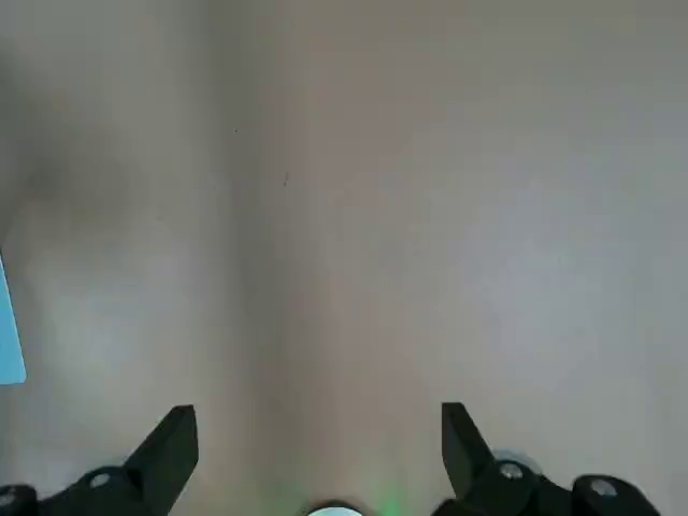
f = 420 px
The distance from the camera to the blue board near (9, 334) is 62.2 centimeters.
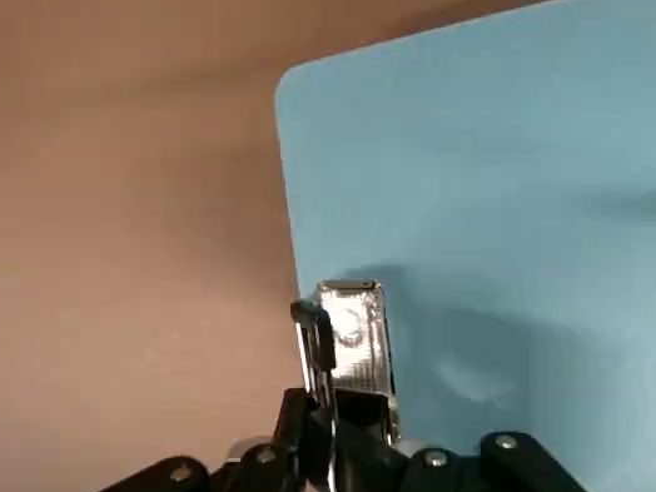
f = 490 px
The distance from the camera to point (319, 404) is 13.8 centimeters.
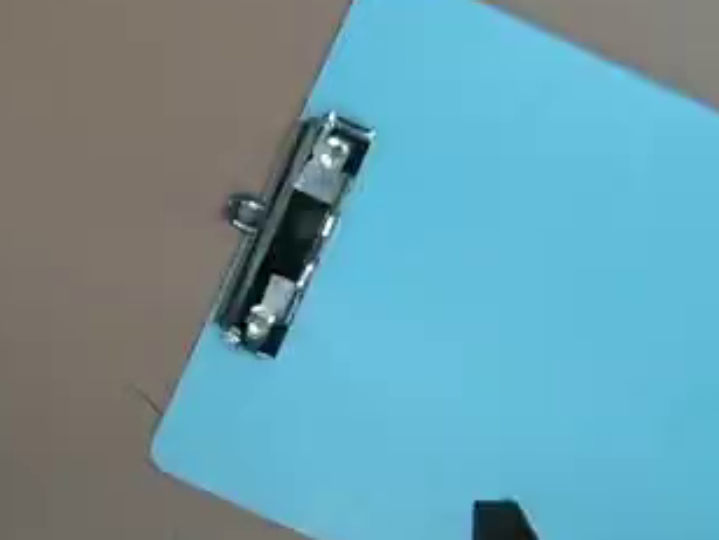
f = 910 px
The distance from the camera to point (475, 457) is 36.8 centimeters.
